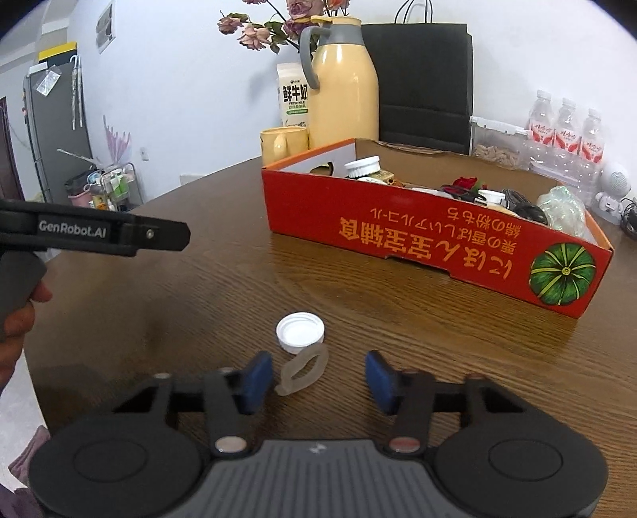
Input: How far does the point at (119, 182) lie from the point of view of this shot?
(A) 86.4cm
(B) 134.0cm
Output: B
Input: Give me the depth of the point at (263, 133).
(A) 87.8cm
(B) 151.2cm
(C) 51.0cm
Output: C
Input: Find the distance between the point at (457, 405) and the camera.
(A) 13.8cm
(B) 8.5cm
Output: B
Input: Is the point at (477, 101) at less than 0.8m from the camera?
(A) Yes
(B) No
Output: A
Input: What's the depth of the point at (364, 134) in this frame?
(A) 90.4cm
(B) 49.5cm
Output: B
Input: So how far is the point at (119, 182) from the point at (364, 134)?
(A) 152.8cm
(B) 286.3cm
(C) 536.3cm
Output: A
